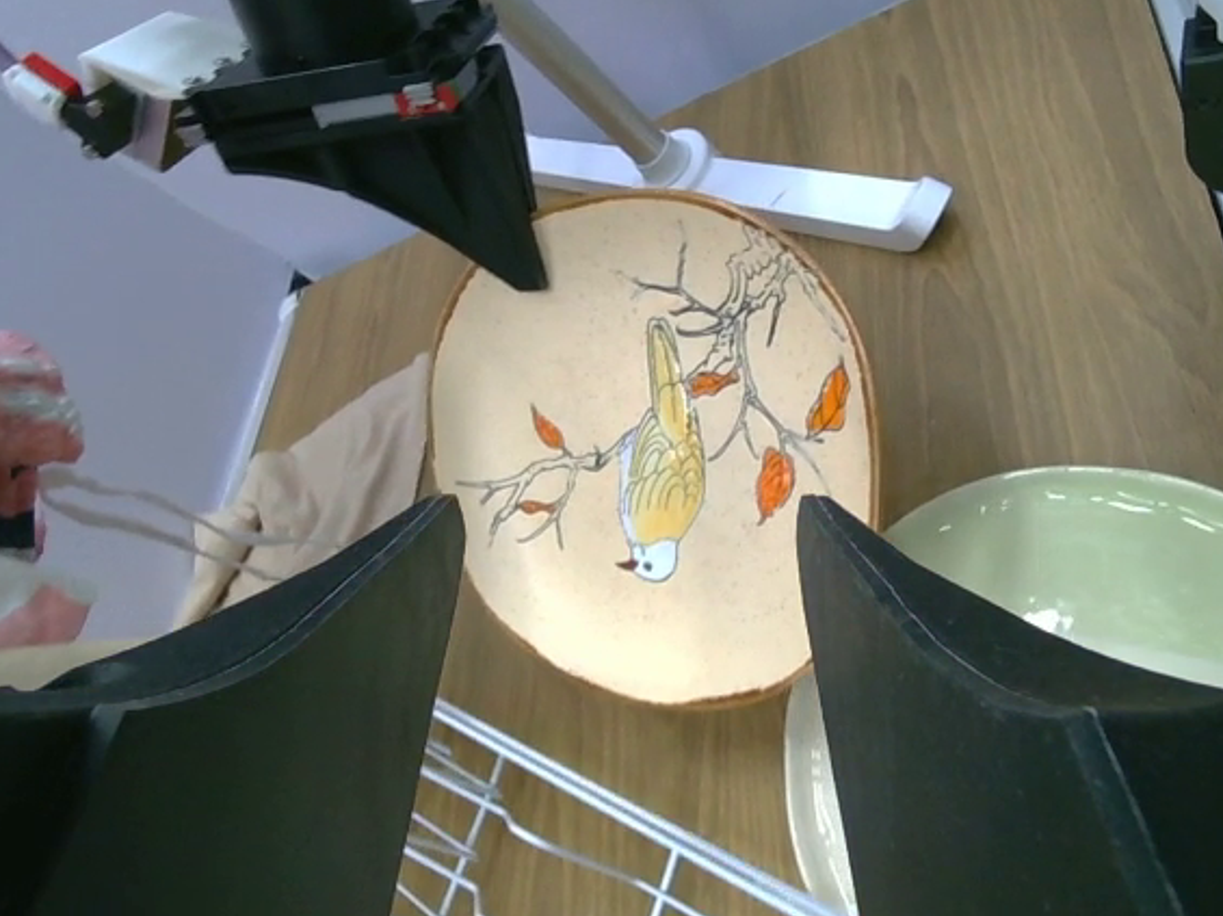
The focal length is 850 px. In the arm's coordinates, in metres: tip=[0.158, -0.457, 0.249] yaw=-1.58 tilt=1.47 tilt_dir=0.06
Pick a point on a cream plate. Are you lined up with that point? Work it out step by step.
Cream plate: pixel (637, 419)
Where the gripper would land if it went straight down: (1000, 741)
Error right in the picture ≈ -0.085 m
Error up in the picture ≈ 0.112 m
Picture right, in the arm's axes = (cos(yaw), sin(yaw)) = (cos(-1.58), sin(-1.58)) = (-0.009, -1.000)
Picture up, in the arm's axes = (-sin(yaw), cos(yaw)) = (1.000, -0.009)
Move = error right · picture right + error up · picture up = -0.085 · (-0.009, -1.000) + 0.112 · (1.000, -0.009) = (0.113, 0.084) m
Goal = tip + move = (0.158, -0.457) + (0.113, 0.084) = (0.271, -0.373) m
Distance to move = √(0.113² + 0.084²) = 0.141 m
Lined up (within 0.02 m)? 0.141 ≥ 0.02, so no
